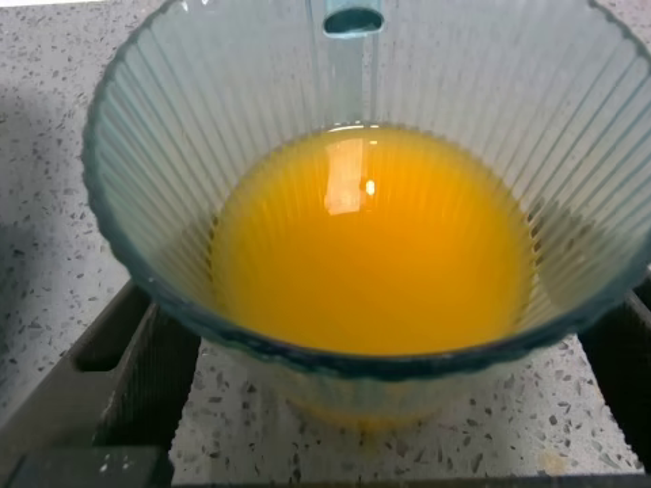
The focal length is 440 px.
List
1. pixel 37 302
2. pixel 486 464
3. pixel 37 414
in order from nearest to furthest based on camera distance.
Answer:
pixel 37 414 → pixel 486 464 → pixel 37 302

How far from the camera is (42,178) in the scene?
20.1 centimetres

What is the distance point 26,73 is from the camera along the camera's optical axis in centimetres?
23.8

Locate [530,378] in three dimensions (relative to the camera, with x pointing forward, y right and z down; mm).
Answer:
(143, 69, 45)

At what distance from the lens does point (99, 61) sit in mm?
240

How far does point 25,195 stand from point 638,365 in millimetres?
228

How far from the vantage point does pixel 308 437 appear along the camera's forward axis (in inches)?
5.49

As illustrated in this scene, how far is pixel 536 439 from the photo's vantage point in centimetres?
13.3

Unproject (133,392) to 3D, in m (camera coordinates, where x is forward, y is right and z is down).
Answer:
(0.076, -0.032, 0.025)

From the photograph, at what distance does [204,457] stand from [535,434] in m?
0.10

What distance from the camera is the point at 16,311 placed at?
16.9 cm

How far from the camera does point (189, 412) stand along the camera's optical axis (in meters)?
0.15

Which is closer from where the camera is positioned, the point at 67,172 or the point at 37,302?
the point at 37,302

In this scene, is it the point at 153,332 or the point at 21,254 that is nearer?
the point at 153,332

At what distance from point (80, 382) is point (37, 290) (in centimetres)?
12.2

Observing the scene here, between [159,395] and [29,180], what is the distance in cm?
16.4

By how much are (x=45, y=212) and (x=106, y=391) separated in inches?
5.95

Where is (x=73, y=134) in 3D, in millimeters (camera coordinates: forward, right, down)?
(214, -120, -52)

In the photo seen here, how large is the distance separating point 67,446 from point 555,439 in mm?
133

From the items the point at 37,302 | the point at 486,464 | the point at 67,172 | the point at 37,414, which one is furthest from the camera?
the point at 67,172

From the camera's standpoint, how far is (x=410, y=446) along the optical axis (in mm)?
136

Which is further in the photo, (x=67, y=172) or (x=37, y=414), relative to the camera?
(x=67, y=172)

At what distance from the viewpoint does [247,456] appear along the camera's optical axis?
0.14 m
